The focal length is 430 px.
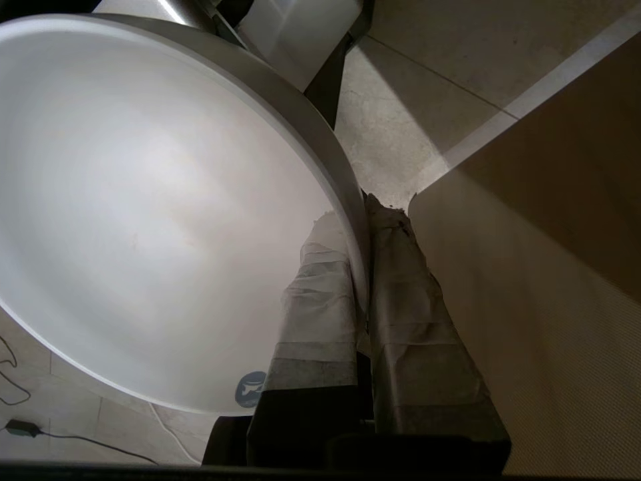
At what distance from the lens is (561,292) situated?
0.325m

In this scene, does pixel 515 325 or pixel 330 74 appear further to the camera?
pixel 330 74

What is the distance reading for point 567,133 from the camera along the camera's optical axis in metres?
0.469

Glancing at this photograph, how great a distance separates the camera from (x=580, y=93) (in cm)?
50.4

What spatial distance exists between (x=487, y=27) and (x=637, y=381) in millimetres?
495

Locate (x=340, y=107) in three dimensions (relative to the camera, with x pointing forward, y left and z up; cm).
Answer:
(65.9, -3.0, 20.5)

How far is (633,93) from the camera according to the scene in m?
0.422

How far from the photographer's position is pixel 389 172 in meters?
0.702

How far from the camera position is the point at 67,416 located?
4.369 feet

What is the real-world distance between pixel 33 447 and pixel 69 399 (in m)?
0.364

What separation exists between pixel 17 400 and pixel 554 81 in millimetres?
1637

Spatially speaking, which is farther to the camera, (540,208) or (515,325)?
(540,208)

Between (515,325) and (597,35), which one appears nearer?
(515,325)

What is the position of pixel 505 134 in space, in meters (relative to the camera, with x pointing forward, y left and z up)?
(0.583, -0.253, 0.145)

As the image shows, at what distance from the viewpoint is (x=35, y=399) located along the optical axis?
1.311 m

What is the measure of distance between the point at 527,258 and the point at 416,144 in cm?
33.2

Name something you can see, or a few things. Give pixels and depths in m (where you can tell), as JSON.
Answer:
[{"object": "dish", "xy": [127, 200]}, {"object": "open ribbed door", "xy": [561, 314], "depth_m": 0.310}]

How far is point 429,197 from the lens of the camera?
63.7 cm
